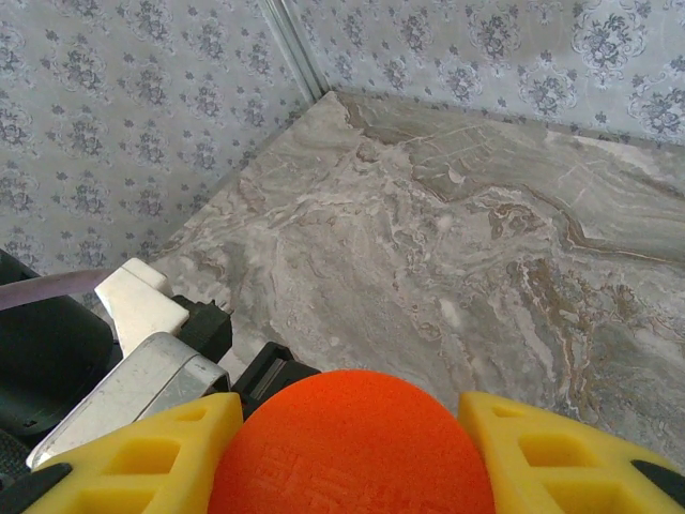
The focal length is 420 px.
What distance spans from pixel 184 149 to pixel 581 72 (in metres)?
0.557

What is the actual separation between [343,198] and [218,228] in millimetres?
193

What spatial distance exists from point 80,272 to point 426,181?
1.382 ft

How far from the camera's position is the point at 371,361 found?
38.2 centimetres

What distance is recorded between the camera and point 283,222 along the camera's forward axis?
55.5 centimetres

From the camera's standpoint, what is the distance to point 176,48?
1.990 feet

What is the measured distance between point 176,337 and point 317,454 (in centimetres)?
6.3

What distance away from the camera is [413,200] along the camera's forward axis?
0.488 metres

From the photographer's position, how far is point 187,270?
569mm

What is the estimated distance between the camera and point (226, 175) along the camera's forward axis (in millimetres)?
736

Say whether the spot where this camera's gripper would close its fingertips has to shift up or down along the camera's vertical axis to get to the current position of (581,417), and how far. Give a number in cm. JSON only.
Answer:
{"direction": "down", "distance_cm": 7.8}

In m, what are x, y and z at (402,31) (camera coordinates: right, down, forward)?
(0.077, -0.296, 0.543)

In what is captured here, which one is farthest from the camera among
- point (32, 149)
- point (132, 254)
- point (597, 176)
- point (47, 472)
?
point (132, 254)

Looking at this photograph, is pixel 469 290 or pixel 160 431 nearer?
pixel 160 431

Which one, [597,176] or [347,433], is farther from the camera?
[597,176]

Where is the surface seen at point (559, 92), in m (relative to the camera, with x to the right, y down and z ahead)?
(0.234, -0.179, 0.450)

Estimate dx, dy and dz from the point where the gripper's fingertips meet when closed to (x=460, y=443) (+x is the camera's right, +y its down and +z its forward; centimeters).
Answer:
(1.9, -0.3, -2.2)

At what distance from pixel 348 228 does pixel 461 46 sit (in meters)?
0.256

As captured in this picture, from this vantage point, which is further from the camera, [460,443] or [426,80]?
[426,80]

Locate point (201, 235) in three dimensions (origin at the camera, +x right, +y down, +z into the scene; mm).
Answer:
(-207, -33, 609)

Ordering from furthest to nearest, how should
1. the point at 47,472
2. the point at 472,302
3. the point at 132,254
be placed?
the point at 132,254 → the point at 472,302 → the point at 47,472

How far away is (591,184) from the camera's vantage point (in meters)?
0.409

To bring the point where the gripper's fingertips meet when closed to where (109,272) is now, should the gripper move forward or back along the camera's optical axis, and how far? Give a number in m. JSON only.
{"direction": "forward", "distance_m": 0.041}

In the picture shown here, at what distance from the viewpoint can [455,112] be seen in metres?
0.559

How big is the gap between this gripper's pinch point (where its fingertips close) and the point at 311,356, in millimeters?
324

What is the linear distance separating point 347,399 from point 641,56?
44.6cm

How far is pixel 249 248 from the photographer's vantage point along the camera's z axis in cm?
54.6
